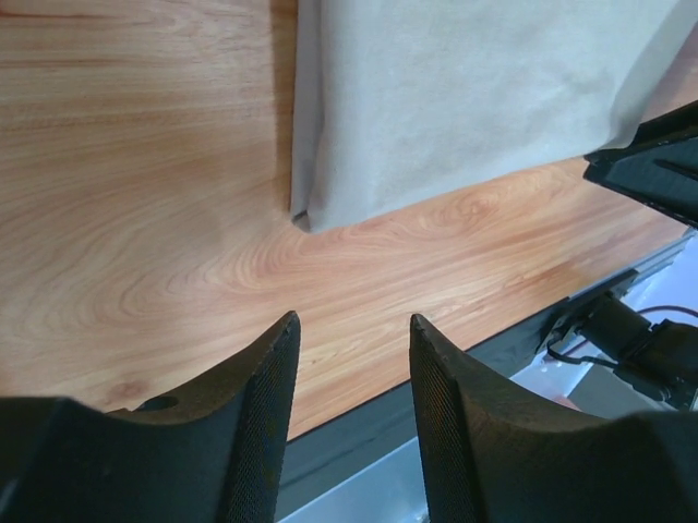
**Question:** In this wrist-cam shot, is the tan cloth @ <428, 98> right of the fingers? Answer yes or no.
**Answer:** yes

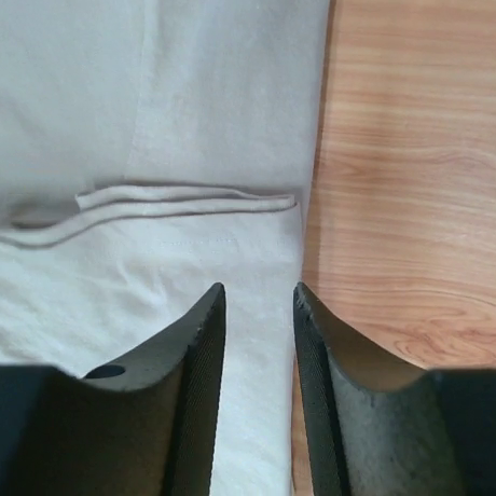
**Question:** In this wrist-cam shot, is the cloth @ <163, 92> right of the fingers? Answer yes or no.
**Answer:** no

